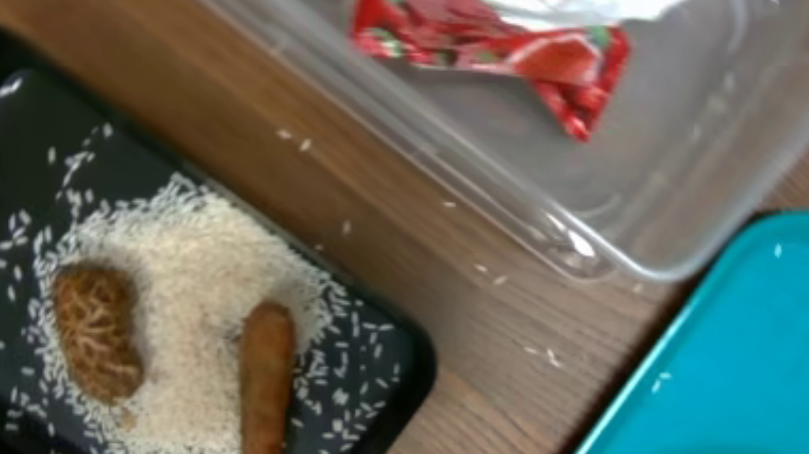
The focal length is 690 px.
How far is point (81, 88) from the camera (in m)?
0.334
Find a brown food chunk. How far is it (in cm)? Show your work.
Pixel: (92, 290)
Endpoints: (89, 265), (107, 403)
Apparent span = √((107 − 89)² + (403 − 265)²) = 139 px
True span ≈ 6.6 cm
Distance = focal length × true span / apparent span = 690 × 6.6 / 139 = 32.8 cm
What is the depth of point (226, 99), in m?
0.343
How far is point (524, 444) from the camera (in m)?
0.362
